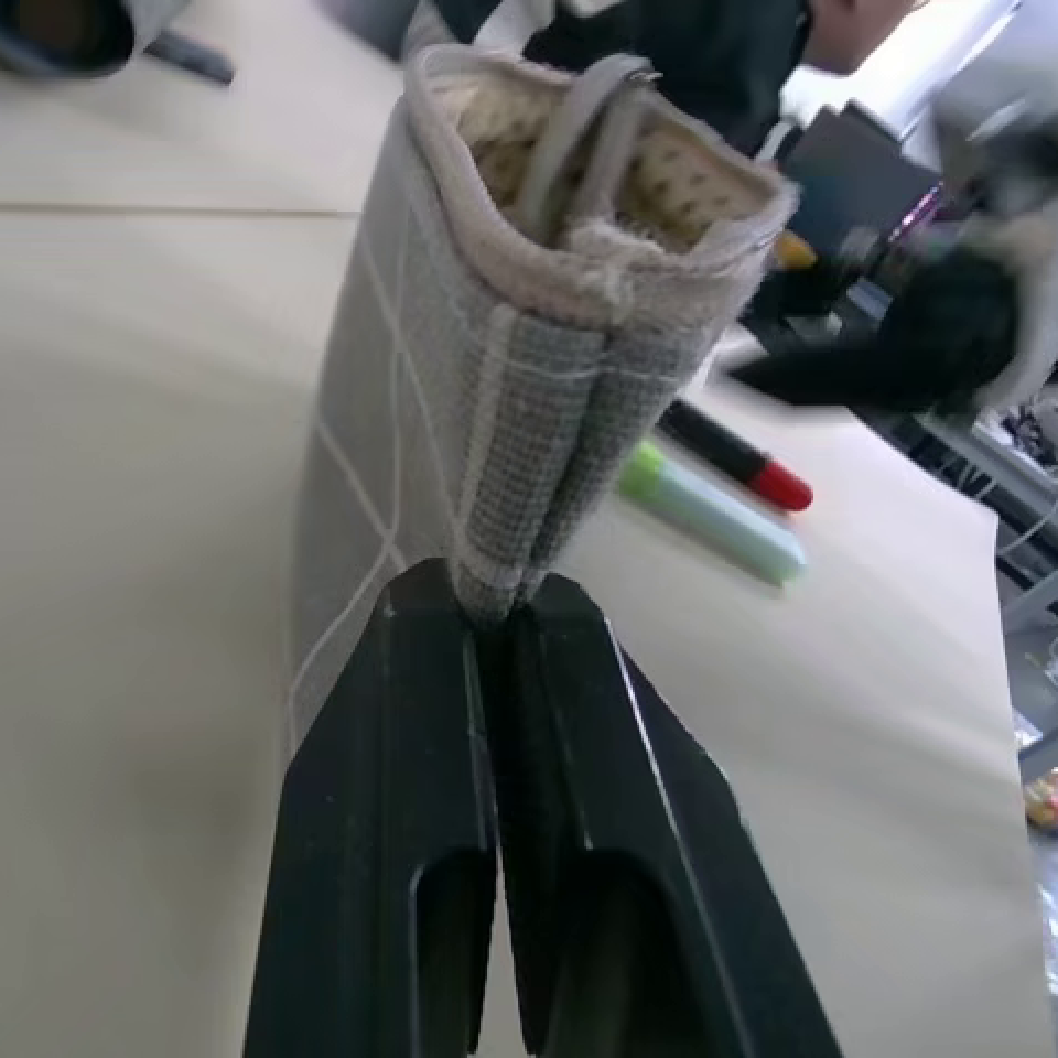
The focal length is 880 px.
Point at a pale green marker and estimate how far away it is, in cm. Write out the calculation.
Position in the image: (704, 512)
Edge pixels: (700, 541), (729, 494)
Apparent size = sqrt((729 - 700)^2 + (541 - 494)^2) = 55 px
Real size: about 2.3 cm
Distance = focal length * real size / apparent size = 880 * 2.3 / 55 = 36.8 cm
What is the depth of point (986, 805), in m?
0.303
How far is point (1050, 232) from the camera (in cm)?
23.9
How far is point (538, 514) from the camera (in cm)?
7.0
